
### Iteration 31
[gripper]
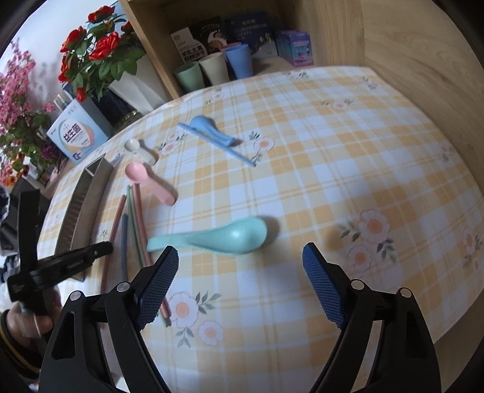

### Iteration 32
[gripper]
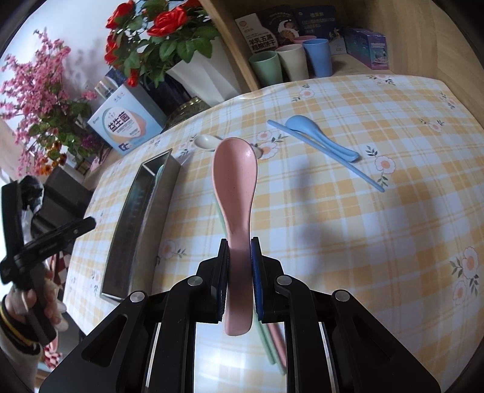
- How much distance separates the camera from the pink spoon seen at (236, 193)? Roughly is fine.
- Close to 14 cm.
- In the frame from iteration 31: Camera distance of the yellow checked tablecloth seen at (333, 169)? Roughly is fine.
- 20 cm from the camera.
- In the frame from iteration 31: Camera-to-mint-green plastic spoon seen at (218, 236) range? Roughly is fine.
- I'd say 18 cm.
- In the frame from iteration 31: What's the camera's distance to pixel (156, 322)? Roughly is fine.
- The camera is 16 cm from pixel (156, 322).
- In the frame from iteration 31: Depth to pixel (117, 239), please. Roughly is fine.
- Close to 24 cm.
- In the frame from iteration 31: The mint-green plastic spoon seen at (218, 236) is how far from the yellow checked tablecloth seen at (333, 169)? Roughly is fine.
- Roughly 15 cm.
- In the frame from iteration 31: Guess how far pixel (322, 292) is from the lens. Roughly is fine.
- Around 8 cm.
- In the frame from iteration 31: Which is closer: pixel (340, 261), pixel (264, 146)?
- Closer: pixel (340, 261)
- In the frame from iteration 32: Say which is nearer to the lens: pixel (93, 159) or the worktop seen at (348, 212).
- It looks like the worktop seen at (348, 212) is nearer.
